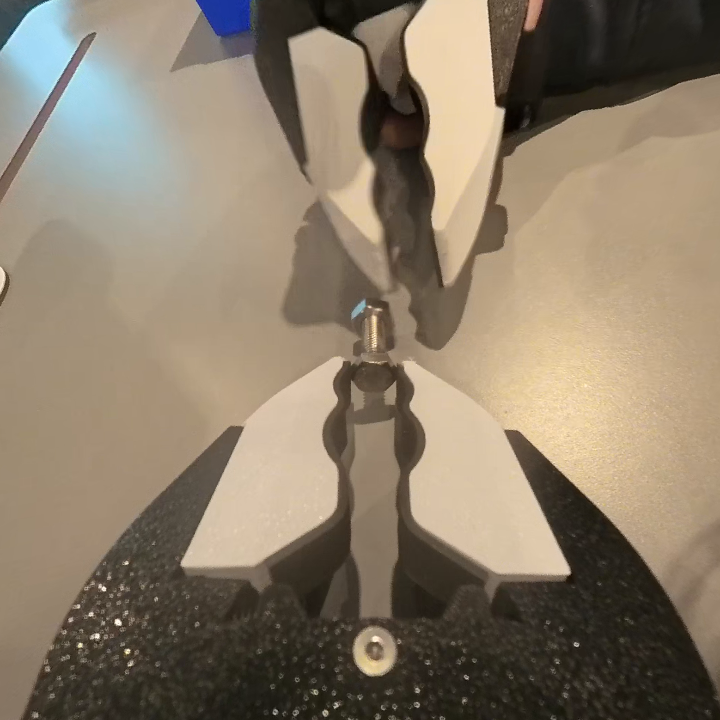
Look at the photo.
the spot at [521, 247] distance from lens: 7.0 inches.
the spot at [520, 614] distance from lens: 2.1 inches.
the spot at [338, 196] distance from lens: 5.6 inches.
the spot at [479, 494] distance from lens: 2.9 inches.
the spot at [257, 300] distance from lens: 8.2 inches.
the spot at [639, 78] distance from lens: 8.0 inches.
